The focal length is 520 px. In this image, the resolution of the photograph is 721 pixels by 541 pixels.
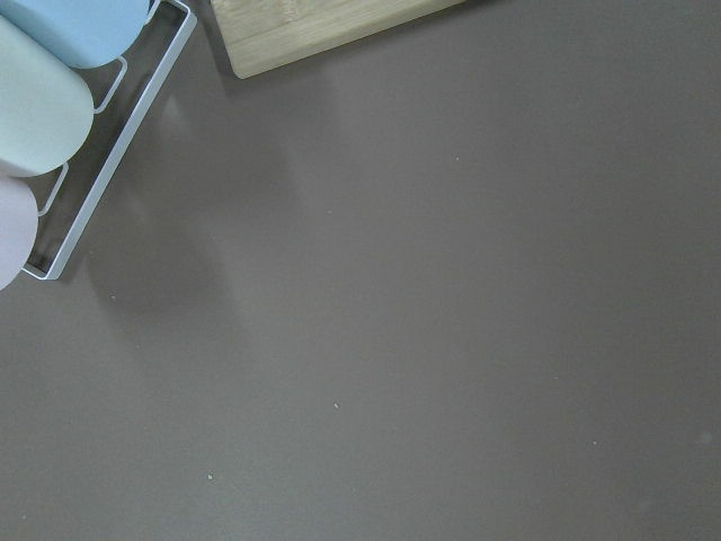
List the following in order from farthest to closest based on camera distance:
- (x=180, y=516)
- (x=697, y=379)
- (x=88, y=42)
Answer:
(x=180, y=516) > (x=697, y=379) > (x=88, y=42)

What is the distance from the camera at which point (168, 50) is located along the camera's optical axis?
38.0 cm

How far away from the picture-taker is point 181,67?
393 millimetres

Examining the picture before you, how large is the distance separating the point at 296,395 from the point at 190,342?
8.9cm

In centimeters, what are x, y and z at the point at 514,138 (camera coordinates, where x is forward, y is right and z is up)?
(37.8, 11.0, 9.8)

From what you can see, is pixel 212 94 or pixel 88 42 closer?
pixel 88 42

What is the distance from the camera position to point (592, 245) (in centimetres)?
37.5

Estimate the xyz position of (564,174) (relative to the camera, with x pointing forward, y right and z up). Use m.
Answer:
(0.376, 0.146, 0.071)

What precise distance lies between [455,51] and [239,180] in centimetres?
18.4

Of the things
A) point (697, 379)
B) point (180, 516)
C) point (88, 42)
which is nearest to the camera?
point (88, 42)

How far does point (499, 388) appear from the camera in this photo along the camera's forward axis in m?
0.381

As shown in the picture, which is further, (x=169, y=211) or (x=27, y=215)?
(x=169, y=211)

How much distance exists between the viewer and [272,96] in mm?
389

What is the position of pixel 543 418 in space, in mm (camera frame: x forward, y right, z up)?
(379, 132, -105)

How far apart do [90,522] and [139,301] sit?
0.176 m

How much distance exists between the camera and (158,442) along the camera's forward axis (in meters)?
0.398

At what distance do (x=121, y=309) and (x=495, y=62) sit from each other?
0.332 m

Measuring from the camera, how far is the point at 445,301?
38.3 centimetres

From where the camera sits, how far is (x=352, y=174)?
386 millimetres

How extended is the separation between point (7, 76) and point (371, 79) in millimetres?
226

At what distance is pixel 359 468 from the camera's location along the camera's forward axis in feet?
1.275

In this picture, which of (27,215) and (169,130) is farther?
(169,130)

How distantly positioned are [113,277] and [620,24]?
1.363ft
